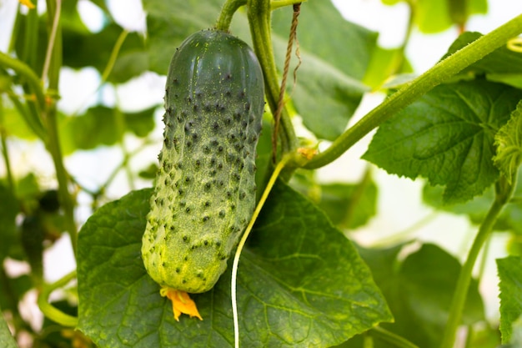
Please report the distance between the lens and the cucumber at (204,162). Seen from the camera, the cucumber at (204,162) lies at a depth of 376 millimeters.
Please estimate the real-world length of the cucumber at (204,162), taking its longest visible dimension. Lengthwise, the cucumber at (204,162) comes in at around 108 millimeters.
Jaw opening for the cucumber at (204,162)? The true width of the cucumber at (204,162) is 40 millimeters.
